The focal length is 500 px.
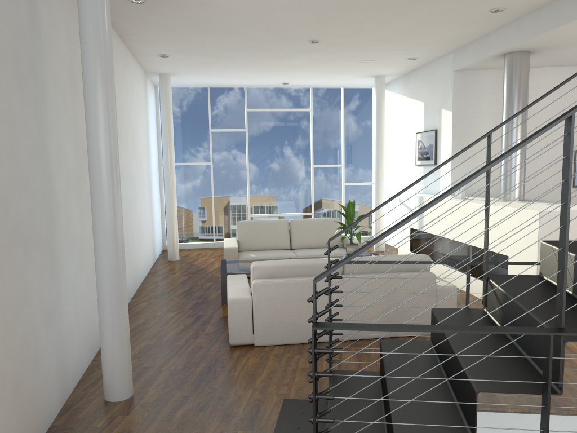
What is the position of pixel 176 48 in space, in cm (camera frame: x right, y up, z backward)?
(-113, 182, -503)

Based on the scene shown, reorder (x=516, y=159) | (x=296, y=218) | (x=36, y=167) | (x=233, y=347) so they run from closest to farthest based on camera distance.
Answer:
(x=36, y=167), (x=233, y=347), (x=516, y=159), (x=296, y=218)

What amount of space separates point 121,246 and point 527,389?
1.93 metres

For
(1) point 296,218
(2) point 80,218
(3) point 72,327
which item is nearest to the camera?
(3) point 72,327

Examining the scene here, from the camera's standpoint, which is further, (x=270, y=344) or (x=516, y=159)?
(x=516, y=159)

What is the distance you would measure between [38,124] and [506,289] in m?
2.23

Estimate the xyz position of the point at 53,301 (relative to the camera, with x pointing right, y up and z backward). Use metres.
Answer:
(-1.16, -0.36, -2.48)

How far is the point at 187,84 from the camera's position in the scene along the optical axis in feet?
23.5

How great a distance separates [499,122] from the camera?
5429 mm

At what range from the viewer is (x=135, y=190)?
5.16 metres

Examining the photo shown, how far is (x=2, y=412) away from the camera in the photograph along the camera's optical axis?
1.86 meters

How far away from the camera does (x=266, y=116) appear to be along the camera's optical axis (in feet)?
25.0

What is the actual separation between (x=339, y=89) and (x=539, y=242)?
480 cm

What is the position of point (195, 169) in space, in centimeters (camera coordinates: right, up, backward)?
(-141, 90, -755)

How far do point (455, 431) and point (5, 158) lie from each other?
193 cm

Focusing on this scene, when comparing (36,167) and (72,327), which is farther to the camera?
(72,327)

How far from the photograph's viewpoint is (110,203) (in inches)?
97.7

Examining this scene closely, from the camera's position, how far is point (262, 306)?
3327 millimetres

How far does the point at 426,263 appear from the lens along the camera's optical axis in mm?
2476

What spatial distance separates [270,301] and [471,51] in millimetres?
3449

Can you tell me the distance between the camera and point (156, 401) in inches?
102

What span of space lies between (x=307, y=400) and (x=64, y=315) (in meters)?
1.36

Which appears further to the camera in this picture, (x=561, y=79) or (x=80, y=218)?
(x=561, y=79)
